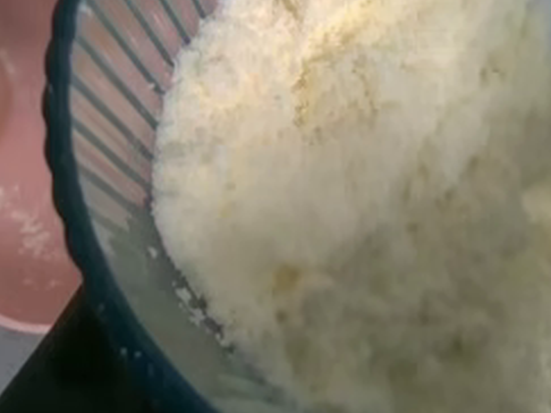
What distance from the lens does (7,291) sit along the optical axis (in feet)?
0.916

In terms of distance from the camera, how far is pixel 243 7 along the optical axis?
10.6cm

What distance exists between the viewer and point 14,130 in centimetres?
32.0

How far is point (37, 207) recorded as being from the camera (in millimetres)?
320

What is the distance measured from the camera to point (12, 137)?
0.319m

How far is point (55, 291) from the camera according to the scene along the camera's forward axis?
0.952 ft
